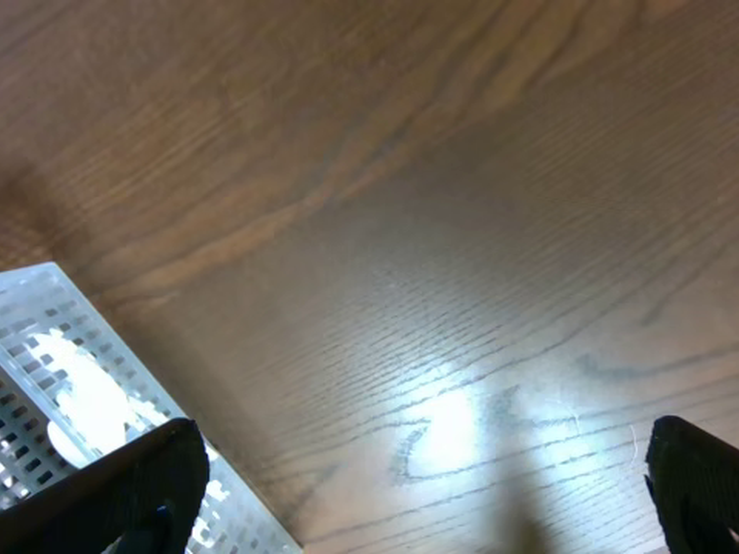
Operator: Is the white basket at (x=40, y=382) on the left or right of the gripper as seen in the photo? Answer in JSON.
Robot: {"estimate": "left"}
Operator: If the end effector travels 10 cm straight along where it's pointed, does it stop short of the white basket? Answer in JSON.
Robot: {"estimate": true}
